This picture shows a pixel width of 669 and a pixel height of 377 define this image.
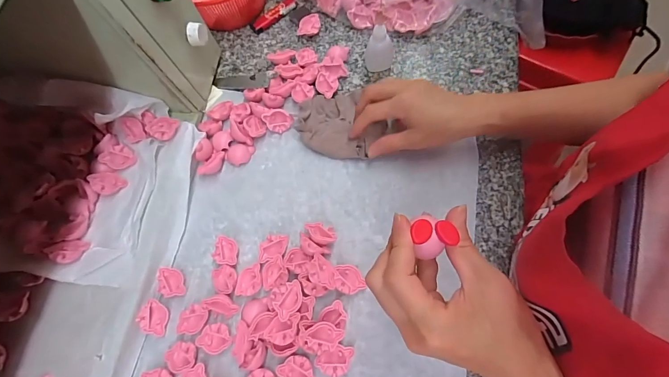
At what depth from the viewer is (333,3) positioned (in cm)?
47.9

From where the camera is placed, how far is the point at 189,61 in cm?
43.1

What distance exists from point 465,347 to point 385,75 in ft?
1.163

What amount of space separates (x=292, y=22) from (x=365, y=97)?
0.201 m

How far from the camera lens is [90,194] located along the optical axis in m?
0.398

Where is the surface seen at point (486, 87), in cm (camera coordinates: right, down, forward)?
(19.2, -12.7, 43.0)

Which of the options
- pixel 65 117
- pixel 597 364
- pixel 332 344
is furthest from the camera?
pixel 65 117

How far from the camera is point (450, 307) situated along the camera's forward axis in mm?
201

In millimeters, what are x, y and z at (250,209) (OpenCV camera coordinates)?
(-98, 25, 404)

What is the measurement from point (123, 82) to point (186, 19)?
0.101 meters

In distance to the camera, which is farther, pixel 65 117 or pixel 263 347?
pixel 65 117

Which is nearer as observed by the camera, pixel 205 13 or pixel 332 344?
pixel 332 344

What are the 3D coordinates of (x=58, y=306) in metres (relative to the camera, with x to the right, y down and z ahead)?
(-0.286, 0.122, 0.359)

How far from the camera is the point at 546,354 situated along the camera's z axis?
8.00 inches

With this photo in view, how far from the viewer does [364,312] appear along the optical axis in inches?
13.89

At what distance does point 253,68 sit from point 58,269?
33.0 cm

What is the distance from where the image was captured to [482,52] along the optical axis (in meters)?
0.449

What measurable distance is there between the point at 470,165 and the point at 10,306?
51.8 centimetres

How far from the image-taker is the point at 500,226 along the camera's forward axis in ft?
1.209

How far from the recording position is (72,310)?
0.356m

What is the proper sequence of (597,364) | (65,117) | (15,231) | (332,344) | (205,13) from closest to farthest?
(597,364), (332,344), (15,231), (65,117), (205,13)

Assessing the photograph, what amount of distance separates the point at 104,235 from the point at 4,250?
95mm

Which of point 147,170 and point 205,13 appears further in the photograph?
point 205,13
